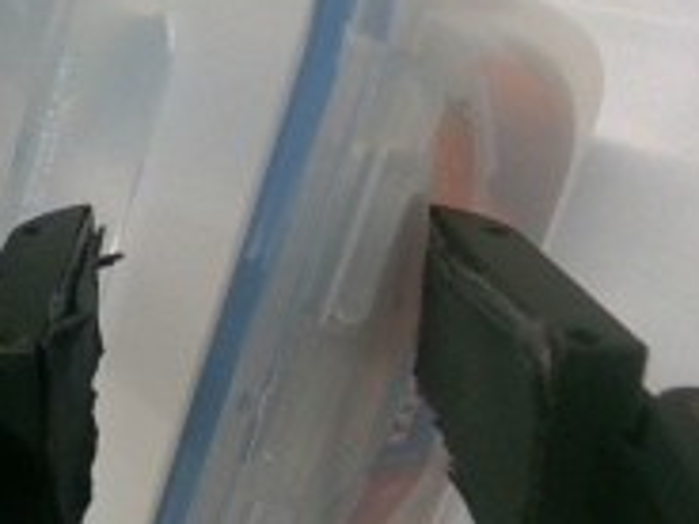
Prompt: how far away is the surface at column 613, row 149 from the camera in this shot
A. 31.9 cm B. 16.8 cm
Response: B

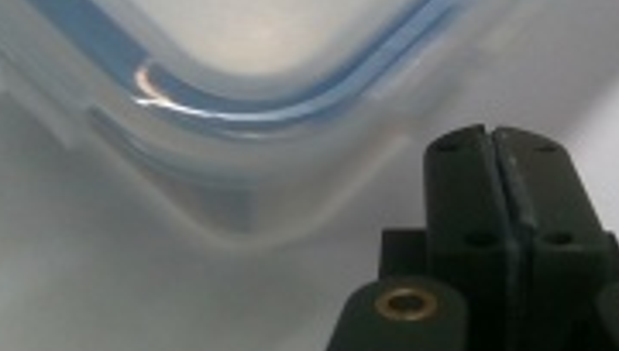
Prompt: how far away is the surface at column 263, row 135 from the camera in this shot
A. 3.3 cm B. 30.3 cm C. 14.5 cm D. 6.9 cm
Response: C

